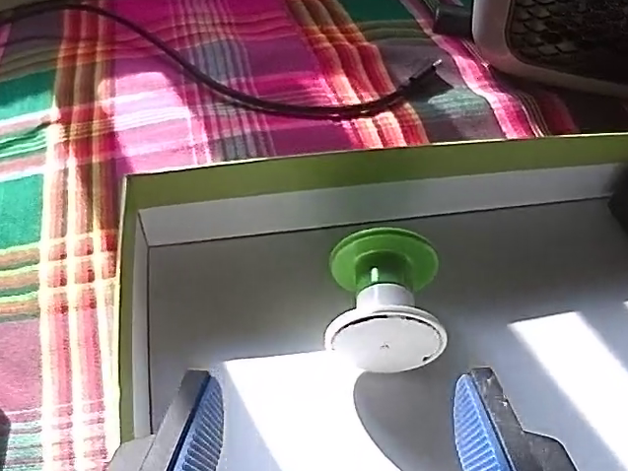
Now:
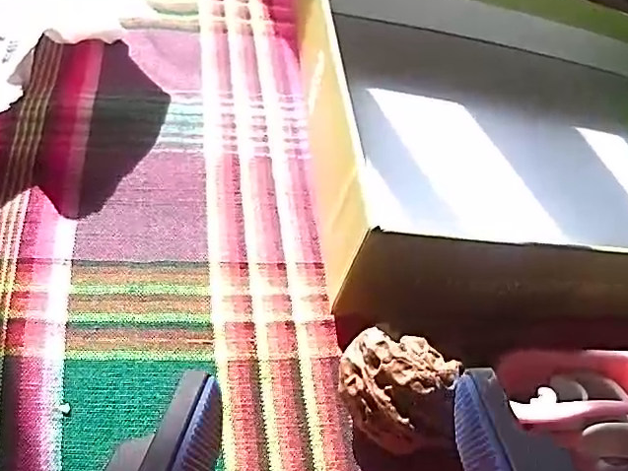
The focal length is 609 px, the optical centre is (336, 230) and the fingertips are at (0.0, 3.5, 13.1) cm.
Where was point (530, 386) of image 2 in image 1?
out of view
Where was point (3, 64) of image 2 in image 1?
out of view
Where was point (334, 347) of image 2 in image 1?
out of view
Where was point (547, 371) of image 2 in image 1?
out of view
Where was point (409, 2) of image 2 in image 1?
[259, 212]
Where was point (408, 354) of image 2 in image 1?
out of view
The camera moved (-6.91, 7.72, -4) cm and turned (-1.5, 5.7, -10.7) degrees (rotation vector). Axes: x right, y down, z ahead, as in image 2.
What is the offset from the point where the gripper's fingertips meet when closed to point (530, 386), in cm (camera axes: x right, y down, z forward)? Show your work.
Same point in image 1: out of view, so can't triangulate
Estimated depth ≈ 13.7 cm
Right of the camera ≈ 4.7 cm
Down from the camera ≈ 3.7 cm
From the fingertips = (right, down, depth) - fingertips = (4.7, 3.7, 13.7) - (0.0, 3.5, 13.1) = (4.7, 0.2, 0.6) cm
Between the fingers? maybe
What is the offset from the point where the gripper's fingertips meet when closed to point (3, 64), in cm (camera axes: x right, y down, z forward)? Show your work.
Same point in image 1: out of view, so can't triangulate
Estimated depth ≈ 16.0 cm
Right of the camera ≈ -10.1 cm
Down from the camera ≈ -5.0 cm
From the fingertips = (right, down, depth) - fingertips = (-10.1, -5.0, 16.0) - (0.0, 3.5, 13.1) = (-10.1, -8.5, 2.9) cm
Between the fingers? no
